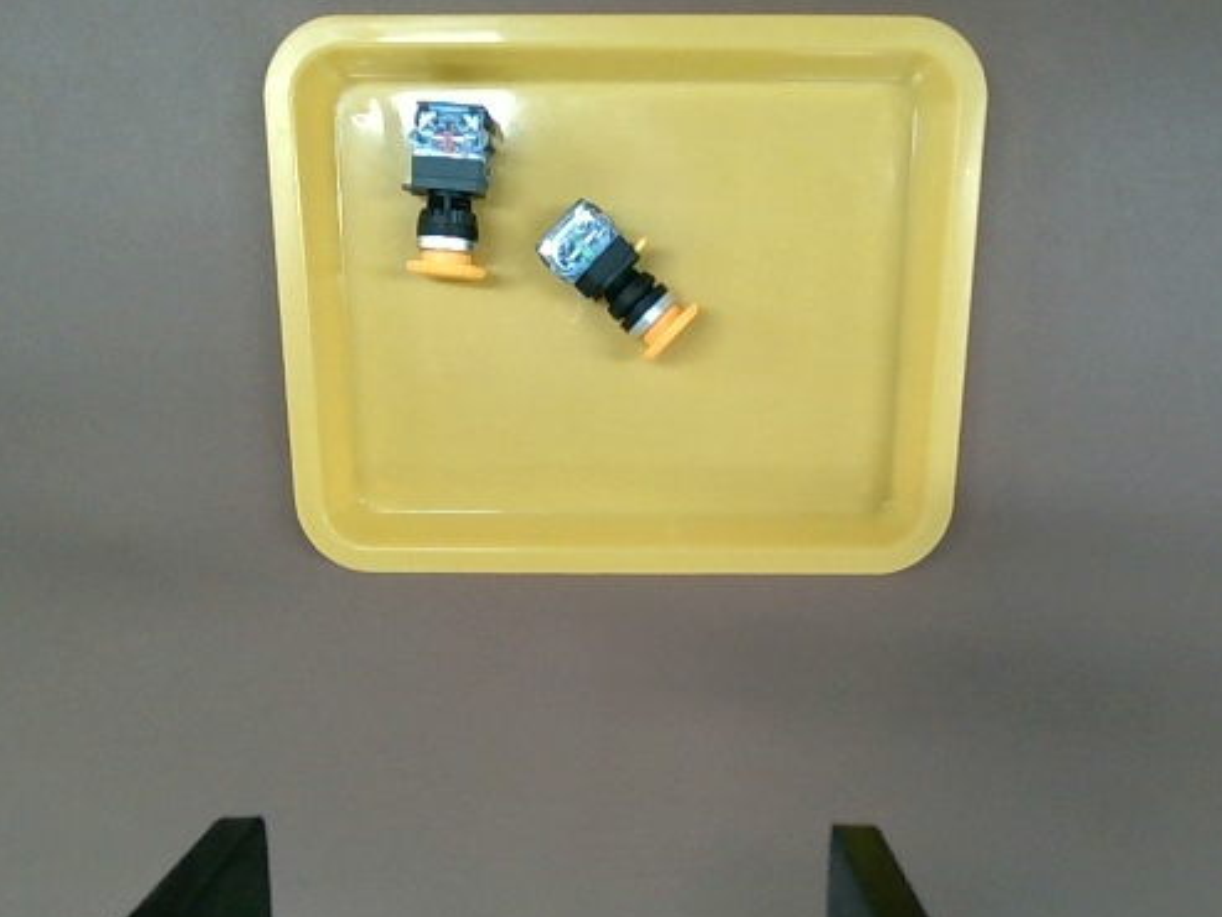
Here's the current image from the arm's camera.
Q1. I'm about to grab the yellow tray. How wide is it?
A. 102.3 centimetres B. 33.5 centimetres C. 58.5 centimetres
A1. B.

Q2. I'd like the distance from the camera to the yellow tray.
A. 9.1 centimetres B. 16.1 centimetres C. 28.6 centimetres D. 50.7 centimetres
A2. D.

